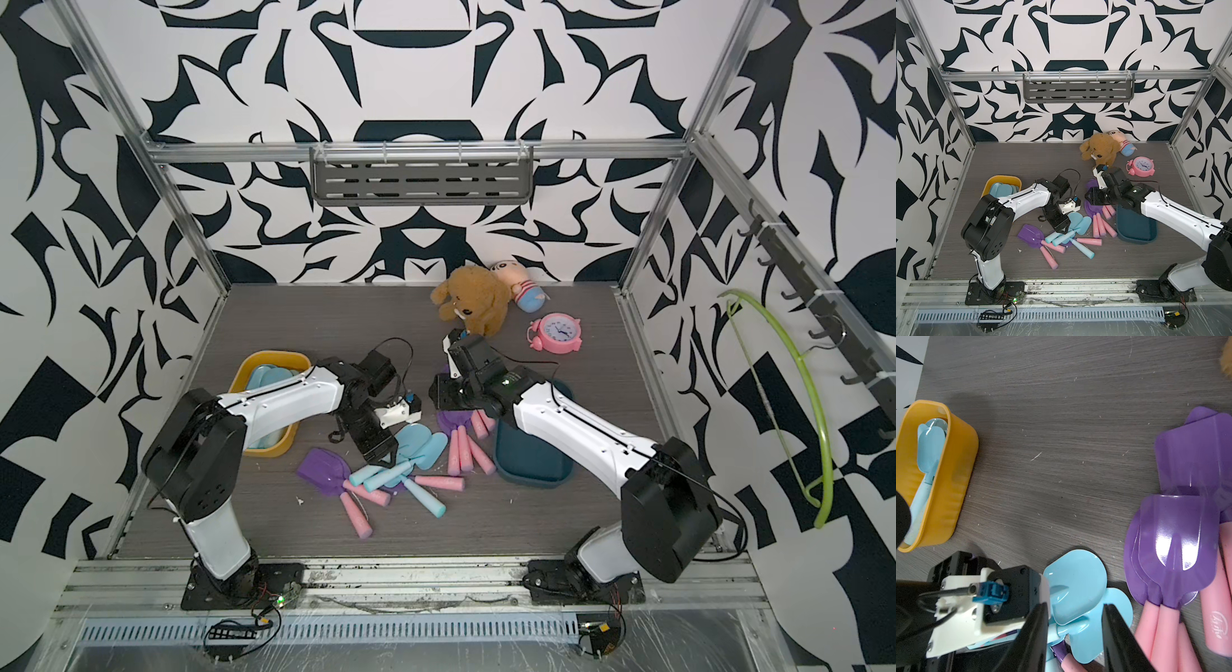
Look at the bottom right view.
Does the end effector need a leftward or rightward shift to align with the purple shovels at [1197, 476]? right
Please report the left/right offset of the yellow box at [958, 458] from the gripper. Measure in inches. 8.0 to the left
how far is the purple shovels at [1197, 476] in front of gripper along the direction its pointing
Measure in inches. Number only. 4.5
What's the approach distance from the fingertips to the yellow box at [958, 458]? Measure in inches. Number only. 10.0
